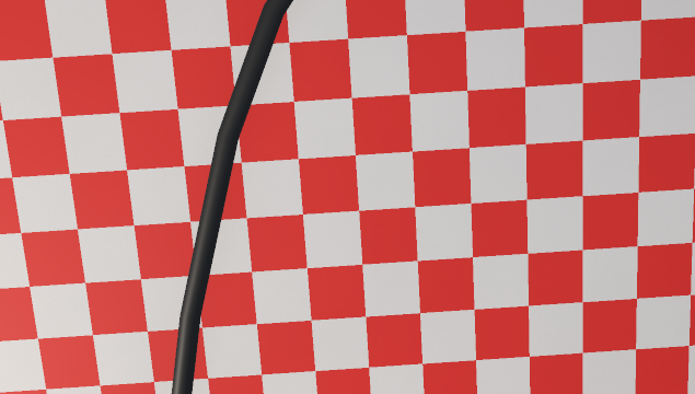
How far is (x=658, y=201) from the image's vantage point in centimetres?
15.4

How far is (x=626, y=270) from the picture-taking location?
0.157 metres

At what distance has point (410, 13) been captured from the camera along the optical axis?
0.144 m

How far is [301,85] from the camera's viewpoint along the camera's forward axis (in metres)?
0.147

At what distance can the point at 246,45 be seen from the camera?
145 mm

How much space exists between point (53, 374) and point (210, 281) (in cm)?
4.8

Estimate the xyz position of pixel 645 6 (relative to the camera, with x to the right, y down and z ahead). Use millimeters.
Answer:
(70, -45, 144)

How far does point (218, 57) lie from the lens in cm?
14.6

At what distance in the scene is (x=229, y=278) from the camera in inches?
6.19

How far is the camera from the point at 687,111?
149mm

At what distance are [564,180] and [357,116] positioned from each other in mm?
53

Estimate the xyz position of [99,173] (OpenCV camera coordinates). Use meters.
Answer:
(-0.060, -0.006, 0.152)

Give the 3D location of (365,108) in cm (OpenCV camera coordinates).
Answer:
(0.4, -2.1, 14.8)

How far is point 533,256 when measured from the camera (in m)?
0.157
